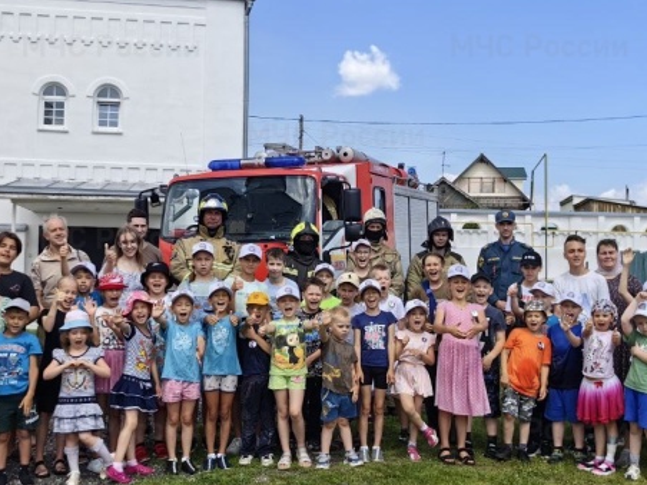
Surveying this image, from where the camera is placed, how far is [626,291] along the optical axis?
6.81 metres

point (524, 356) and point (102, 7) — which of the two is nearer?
point (524, 356)

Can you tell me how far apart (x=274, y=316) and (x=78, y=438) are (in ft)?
5.75

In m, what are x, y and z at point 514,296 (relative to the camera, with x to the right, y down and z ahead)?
(1.68, 0.48, 6.95)

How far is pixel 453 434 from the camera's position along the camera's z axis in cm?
754

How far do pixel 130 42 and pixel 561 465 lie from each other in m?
21.6

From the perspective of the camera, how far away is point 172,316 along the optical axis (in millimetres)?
6461

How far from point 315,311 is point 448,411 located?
1.39 metres

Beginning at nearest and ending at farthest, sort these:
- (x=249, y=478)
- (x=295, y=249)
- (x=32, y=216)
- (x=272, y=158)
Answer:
1. (x=249, y=478)
2. (x=295, y=249)
3. (x=272, y=158)
4. (x=32, y=216)

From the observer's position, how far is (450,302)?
6906mm

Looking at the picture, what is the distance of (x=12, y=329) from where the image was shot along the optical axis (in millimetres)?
6083

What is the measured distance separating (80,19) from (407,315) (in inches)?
833

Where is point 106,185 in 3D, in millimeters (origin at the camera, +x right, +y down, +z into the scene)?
(-6316, -1677, 23849)

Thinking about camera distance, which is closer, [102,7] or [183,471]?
[183,471]

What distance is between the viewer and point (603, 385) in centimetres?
635

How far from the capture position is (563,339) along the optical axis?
674 centimetres

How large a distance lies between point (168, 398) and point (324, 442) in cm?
129

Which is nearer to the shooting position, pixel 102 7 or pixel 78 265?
pixel 78 265

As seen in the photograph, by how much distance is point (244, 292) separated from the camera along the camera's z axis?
265 inches

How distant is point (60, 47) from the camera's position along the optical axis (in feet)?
81.4

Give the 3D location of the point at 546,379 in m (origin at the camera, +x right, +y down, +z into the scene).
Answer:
(1.86, 1.15, 6.60)

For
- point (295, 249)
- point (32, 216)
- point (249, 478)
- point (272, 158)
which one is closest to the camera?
point (249, 478)

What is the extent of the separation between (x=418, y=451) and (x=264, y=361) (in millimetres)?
1610
